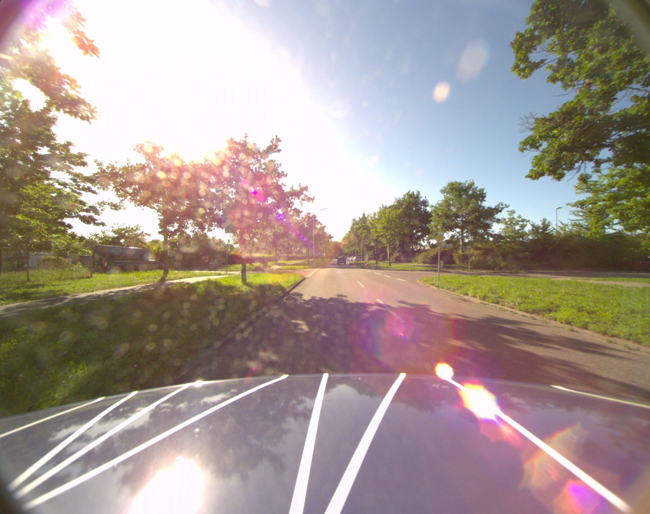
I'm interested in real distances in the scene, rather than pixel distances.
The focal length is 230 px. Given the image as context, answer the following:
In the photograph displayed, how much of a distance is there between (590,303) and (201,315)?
12.0 meters

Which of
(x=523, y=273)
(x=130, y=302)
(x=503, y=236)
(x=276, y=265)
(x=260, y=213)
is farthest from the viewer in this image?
(x=276, y=265)

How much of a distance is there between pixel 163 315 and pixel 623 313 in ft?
39.1

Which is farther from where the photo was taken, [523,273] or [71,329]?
[523,273]

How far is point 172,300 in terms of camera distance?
798cm

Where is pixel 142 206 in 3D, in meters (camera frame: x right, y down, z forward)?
(-11.28, -3.27, 14.01)

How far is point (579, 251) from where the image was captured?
2530cm

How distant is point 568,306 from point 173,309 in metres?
11.9

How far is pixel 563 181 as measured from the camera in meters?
6.32

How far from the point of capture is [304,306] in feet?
25.7

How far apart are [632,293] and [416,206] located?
122ft

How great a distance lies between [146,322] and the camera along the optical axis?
5.54 m

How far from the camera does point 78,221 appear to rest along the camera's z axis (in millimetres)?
13587

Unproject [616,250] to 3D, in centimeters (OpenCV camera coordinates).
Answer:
(3188, -96, 2506)

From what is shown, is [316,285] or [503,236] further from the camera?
[503,236]

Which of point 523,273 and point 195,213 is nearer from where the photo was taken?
point 195,213

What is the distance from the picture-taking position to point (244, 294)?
9452 mm

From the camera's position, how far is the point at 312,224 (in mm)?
41143

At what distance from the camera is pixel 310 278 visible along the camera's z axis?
17.3 m

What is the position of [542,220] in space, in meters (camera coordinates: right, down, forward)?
(26.04, -4.72, 27.52)

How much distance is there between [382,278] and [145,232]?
39267 millimetres

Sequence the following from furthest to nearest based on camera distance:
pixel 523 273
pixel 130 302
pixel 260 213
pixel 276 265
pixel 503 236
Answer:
pixel 276 265
pixel 503 236
pixel 523 273
pixel 260 213
pixel 130 302

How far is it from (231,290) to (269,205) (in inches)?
175
